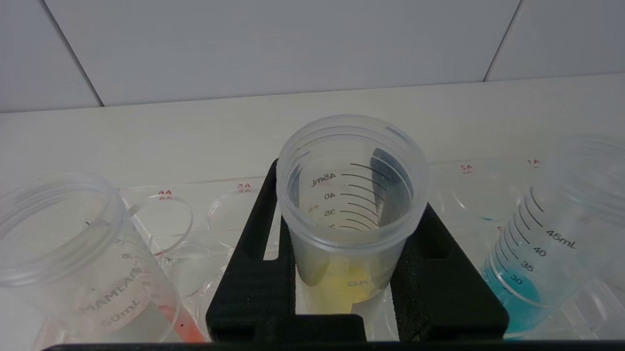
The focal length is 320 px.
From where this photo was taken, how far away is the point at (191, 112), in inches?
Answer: 11.9 in.
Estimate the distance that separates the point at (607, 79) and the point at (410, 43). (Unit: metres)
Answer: 0.225 m.
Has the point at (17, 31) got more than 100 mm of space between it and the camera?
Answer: Yes.
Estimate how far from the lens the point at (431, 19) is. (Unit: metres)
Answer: 0.275 m.
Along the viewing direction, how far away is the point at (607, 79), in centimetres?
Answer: 33.0 cm.
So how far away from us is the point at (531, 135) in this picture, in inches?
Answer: 10.8 in.
